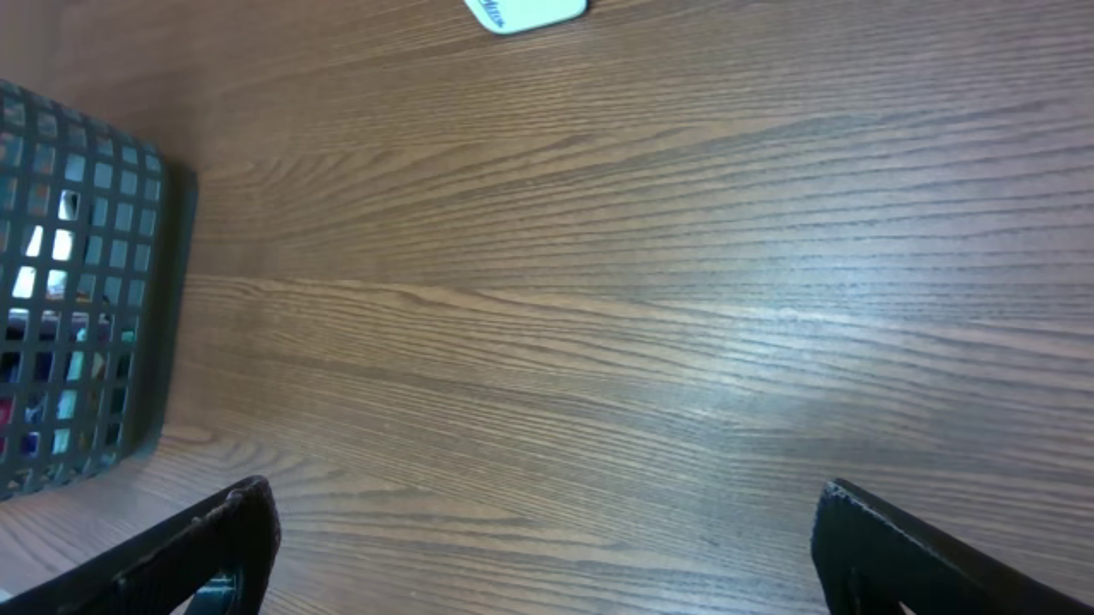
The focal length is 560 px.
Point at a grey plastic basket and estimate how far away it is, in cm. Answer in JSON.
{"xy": [96, 202], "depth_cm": 51.4}
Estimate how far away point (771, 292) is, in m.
0.341
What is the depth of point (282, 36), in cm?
57.7
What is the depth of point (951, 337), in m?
0.299
